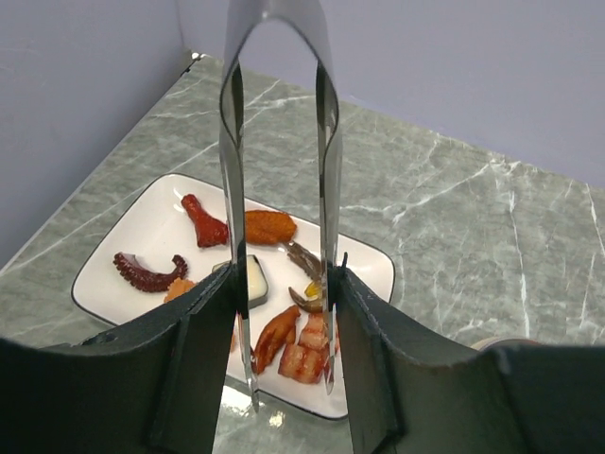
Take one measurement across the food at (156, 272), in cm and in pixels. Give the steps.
Actual span ≈ 5.5 cm
Opposite edges: (119, 271), (186, 274)
Span in the image = sqrt((186 - 119)^2 + (274 - 271)^2) = 67 px
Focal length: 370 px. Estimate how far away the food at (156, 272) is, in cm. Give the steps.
Distance = focal length * actual span / span in the image = 370 * 5.5 / 67 = 30.4 cm
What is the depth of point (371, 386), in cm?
7.4
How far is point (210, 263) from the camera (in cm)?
34.0
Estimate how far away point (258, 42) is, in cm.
48.3
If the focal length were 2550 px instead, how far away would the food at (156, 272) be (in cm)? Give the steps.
Distance = focal length * actual span / span in the image = 2550 * 5.5 / 67 = 209.3 cm
